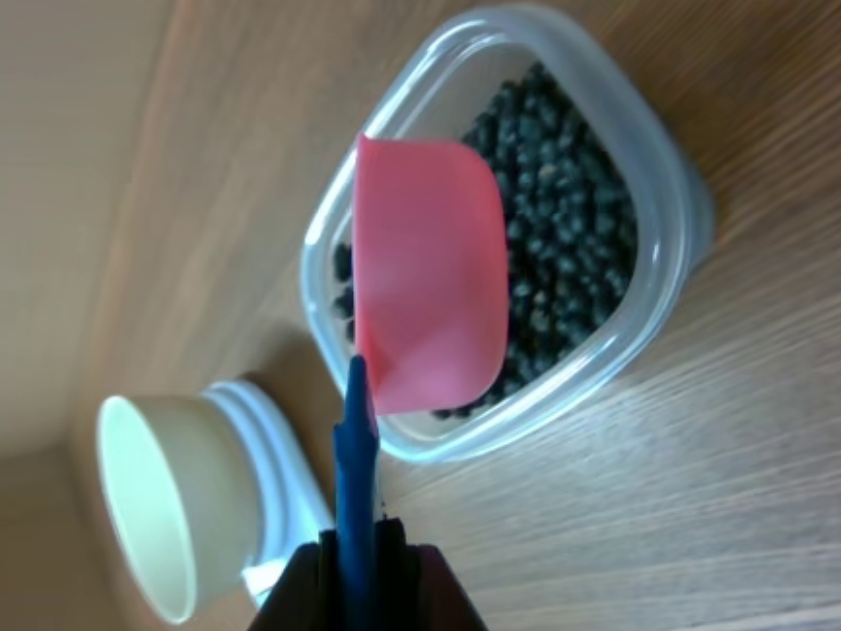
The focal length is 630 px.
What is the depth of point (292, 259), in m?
0.42
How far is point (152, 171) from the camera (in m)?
0.57
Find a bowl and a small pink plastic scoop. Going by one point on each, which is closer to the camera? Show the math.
Bowl: pixel (500, 37), depth ≈ 18.4 cm
Small pink plastic scoop: pixel (430, 222), depth ≈ 13.6 cm
Comparison: 13.6 < 18.4
Answer: small pink plastic scoop
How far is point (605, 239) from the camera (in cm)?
21.0
